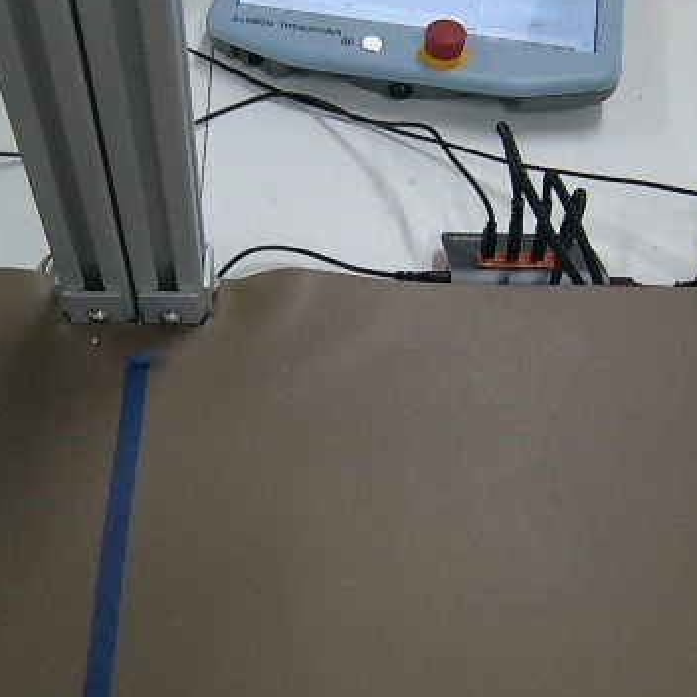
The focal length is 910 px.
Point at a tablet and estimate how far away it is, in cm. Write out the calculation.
Position in the image: (408, 2)
Edges: (210, 7), (620, 7)
Size in pixels = 620 - 210 = 410 px
Physical size: about 30.5 cm
Depth = focal length * physical size / size in pixels = 910 * 30.5 / 410 = 67.7 cm
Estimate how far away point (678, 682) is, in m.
0.344
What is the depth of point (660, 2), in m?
0.741
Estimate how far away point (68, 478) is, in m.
0.381
